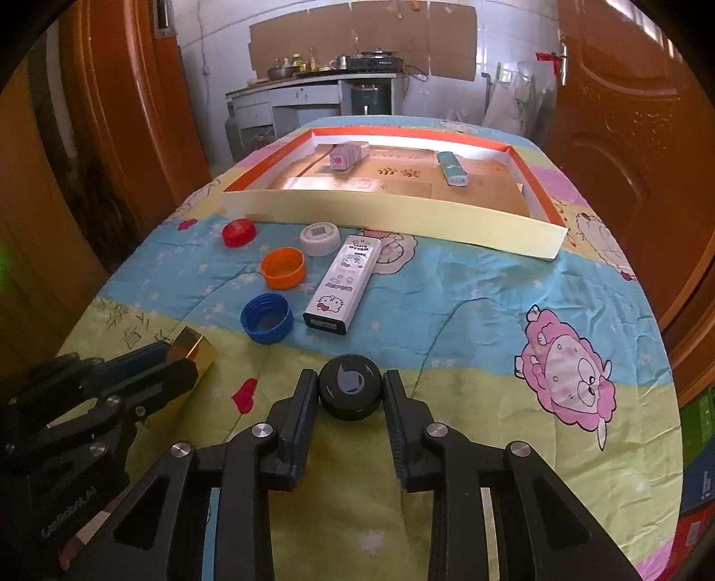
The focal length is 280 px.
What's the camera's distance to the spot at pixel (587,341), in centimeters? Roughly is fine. 13 centimeters.
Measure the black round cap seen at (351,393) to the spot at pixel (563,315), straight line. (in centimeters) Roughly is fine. 15 centimeters.
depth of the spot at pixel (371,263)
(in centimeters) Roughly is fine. 18 centimeters.
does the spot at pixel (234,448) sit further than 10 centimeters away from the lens No.
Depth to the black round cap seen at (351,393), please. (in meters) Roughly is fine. 0.11 meters.
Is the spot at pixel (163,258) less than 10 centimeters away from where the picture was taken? No.
